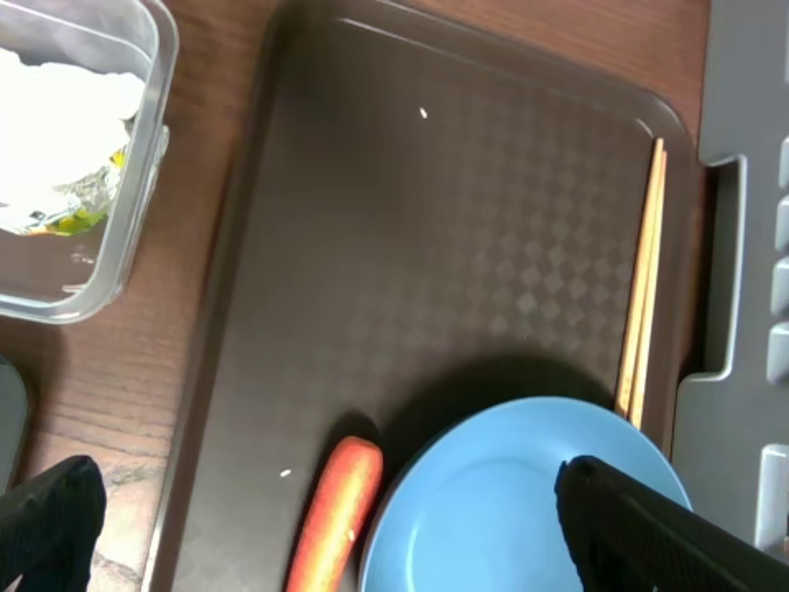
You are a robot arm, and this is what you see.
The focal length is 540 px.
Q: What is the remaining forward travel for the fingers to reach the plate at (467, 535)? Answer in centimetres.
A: 14.8 centimetres
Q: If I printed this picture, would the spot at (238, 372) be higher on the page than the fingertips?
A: Yes
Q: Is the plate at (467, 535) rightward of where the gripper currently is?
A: Yes
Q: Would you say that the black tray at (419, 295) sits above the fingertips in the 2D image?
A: Yes
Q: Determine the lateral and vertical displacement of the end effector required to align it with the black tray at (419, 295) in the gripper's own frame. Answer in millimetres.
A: Right by 51 millimetres, down by 67 millimetres
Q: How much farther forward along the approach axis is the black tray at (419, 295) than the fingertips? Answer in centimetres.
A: 21.7 centimetres
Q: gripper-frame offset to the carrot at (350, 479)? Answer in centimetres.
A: Right by 0.9 centimetres, down by 13.3 centimetres, forward by 13.5 centimetres
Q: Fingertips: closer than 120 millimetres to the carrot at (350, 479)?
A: No
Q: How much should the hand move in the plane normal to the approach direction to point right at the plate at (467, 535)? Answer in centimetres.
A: Right by 7.9 centimetres, down by 19.0 centimetres
